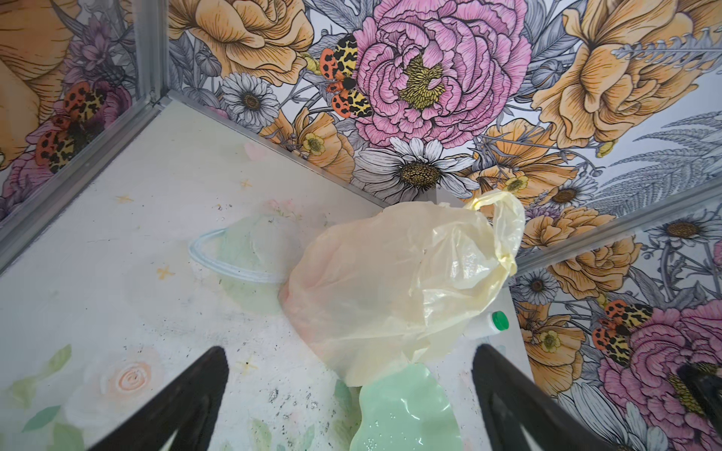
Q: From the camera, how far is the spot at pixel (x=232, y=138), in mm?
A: 581
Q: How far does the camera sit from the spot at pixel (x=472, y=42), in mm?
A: 454
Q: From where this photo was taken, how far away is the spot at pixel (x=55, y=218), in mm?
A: 359
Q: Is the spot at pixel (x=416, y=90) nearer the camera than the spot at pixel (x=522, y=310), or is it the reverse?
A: spot at pixel (x=416, y=90)
